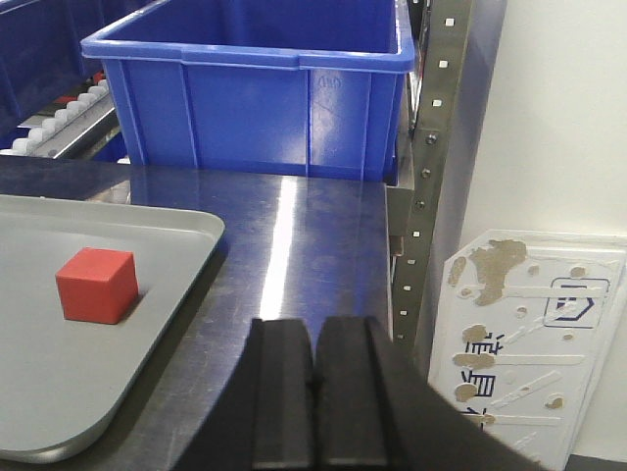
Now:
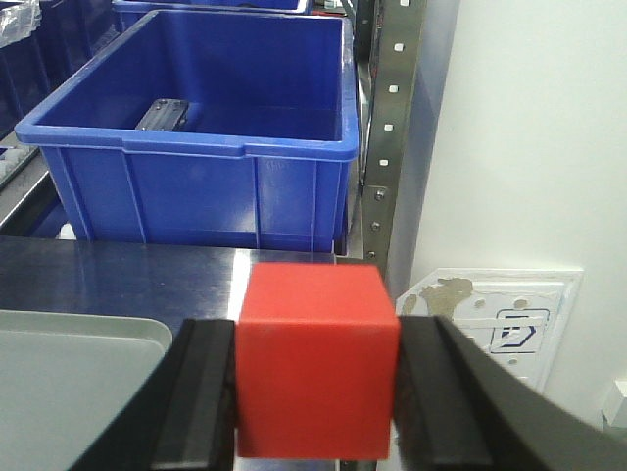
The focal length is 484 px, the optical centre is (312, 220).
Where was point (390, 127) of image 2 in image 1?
[445, 63]
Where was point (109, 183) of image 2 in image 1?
[166, 101]
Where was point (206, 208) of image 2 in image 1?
[257, 129]
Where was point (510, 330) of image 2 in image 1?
[566, 301]
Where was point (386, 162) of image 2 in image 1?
[439, 102]
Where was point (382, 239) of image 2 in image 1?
[432, 188]
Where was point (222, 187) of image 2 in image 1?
[275, 105]
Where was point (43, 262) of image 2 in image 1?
[101, 177]
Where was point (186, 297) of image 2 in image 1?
[237, 208]
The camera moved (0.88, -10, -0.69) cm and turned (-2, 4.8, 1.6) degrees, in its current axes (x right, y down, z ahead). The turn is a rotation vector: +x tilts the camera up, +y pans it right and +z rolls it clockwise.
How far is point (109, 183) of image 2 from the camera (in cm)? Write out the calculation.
In image 1: (166, 101)
Lens distortion: small
Without the rotation = (166, 101) rotated by (2, -4.8, -1.6) degrees = (115, 84)
Disparity in y = 84 − 183 = -99 px
Pixels from centre = 84 − 220 = -136 px
Depth = (focal length × move down − pixels from centre × move ahead) / disparity = (484 × (-10) − (-136) × (-0.69)) / (-99) = (-4840 − 93.84) / (-99) = -4933.84 / (-99) = 49.8 cm
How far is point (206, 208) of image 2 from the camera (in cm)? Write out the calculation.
In image 1: (257, 129)
Lens distortion: small
Without the rotation = (257, 129) rotated by (2, -4.8, -1.6) degrees = (212, 112)
Disparity in y = 112 − 208 = -96 px
Pixels from centre = 112 − 220 = -108 px
Depth = (focal length × move down − pixels from centre × move ahead) / disparity = (484 × (-10) − (-108) × (-0.69)) / (-96) = (-4840 − 74.52) / (-96) = -4914.52 / (-96) = 51.2 cm
